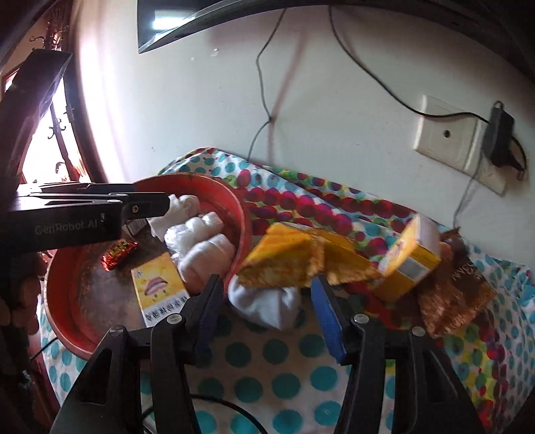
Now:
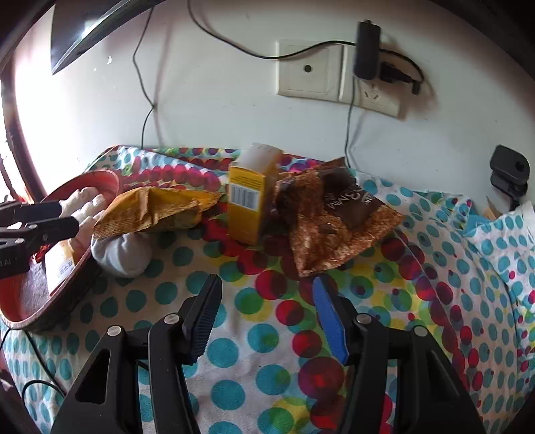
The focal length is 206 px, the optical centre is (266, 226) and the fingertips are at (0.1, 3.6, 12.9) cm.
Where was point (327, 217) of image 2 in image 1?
[453, 290]
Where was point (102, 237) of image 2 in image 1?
[252, 285]
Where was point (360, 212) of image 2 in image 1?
[472, 287]
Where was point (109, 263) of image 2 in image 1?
[256, 315]
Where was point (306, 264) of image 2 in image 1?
[436, 329]
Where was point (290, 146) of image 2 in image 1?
[409, 200]
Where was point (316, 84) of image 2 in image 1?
[450, 151]
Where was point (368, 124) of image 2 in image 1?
[478, 195]
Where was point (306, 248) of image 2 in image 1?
[439, 316]
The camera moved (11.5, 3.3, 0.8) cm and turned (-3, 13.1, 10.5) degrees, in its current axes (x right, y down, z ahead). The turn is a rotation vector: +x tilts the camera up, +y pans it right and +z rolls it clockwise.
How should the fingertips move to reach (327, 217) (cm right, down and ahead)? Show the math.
In image 1: (453, 290)
Lens distortion: too large to triangulate
Depth: about 18.2 cm
Right of the camera = (x - centre x) * depth / focal length = (327 - 266) * 18.2 / 206 = 5.4 cm
Down from the camera = (y - centre y) * depth / focal length = (217 - 226) * 18.2 / 206 = -0.8 cm
Offset = (right, down, depth) - fingertips = (5.4, -0.8, 18.2) - (0.1, 3.6, 12.9) = (5.3, -4.4, 5.3) cm
Is that point where the fingertips would close? no
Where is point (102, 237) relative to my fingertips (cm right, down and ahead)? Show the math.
In image 1: (252, 285)
Lens distortion: too large to triangulate
Depth: about 14.7 cm
Right of the camera: about -15.4 cm
Down from the camera: about 1.0 cm
Offset = (right, down, depth) - fingertips = (-15.4, 1.0, 14.7) - (0.1, 3.6, 12.9) = (-15.5, -2.6, 1.8) cm
Is that point where the fingertips would close? no
